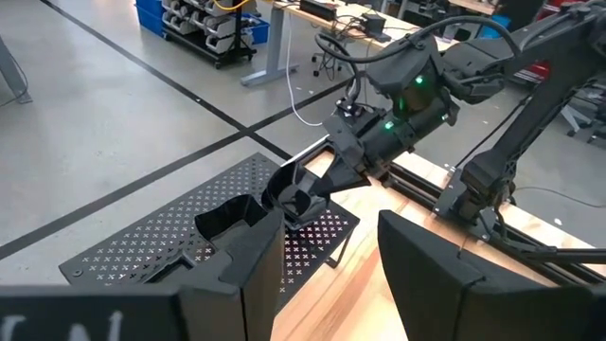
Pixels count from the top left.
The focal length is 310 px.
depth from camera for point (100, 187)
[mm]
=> 1656 mm
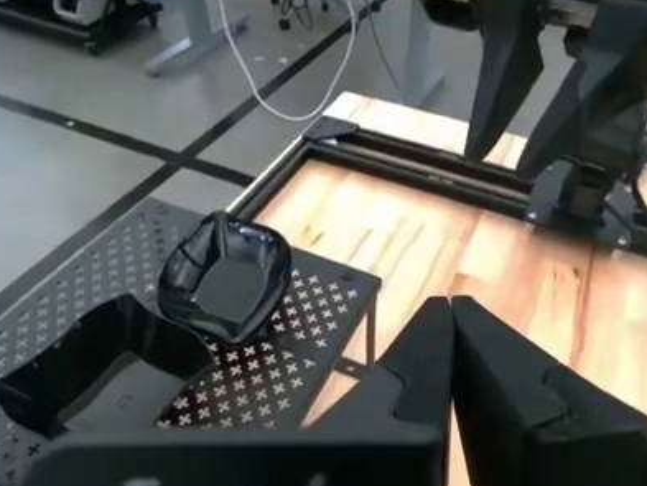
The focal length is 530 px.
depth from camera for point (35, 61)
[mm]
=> 2776 mm
